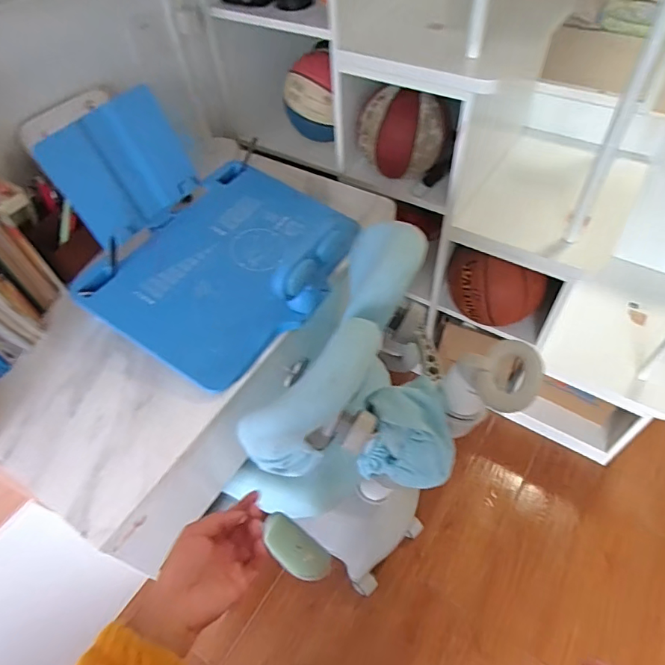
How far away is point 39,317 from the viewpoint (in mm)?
859

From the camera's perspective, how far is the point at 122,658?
0.339 meters

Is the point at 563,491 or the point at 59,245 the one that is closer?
the point at 59,245

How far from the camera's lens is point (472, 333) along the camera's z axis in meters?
1.215

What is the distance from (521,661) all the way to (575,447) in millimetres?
575

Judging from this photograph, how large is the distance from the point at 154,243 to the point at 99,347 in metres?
0.212

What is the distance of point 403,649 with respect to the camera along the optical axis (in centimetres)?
110.8

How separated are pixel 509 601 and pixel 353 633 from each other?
1.317 ft

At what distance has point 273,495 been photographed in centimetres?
87.2

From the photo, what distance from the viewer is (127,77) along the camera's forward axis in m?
1.016

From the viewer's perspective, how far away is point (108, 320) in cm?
78.7

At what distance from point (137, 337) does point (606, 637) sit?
1.234m

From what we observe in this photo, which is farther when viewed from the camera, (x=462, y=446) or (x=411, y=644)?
(x=462, y=446)

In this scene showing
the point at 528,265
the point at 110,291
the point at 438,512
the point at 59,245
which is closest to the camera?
the point at 110,291

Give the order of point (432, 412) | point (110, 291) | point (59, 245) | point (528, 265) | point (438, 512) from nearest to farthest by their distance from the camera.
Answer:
1. point (432, 412)
2. point (110, 291)
3. point (59, 245)
4. point (528, 265)
5. point (438, 512)

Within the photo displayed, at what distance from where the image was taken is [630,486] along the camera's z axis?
4.250ft

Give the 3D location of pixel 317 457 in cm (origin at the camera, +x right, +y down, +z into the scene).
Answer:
(-2.5, 21.6, 79.9)

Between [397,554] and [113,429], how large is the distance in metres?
0.867

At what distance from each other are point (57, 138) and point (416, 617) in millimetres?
1282

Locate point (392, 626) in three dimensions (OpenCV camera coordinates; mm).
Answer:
(148, 722, 1137)

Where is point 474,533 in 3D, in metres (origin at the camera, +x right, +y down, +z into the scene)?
(0.389, 0.550, 1.266)

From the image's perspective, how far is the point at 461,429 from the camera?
0.734m

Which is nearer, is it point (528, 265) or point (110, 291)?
point (110, 291)
